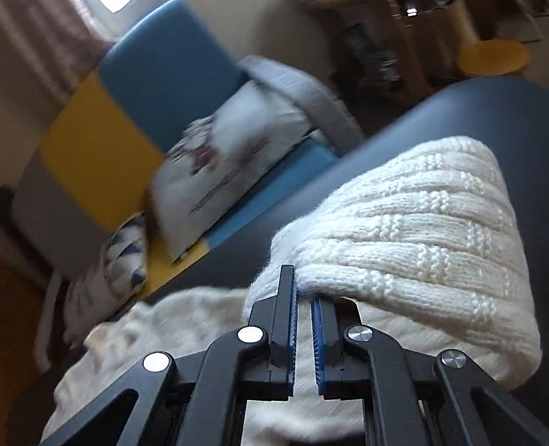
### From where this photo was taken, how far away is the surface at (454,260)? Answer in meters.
0.098 meters

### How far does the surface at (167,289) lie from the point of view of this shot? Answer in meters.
0.413 meters

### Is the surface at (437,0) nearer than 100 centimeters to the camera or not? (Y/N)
Y

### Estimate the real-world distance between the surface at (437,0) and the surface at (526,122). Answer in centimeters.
72.9 centimeters

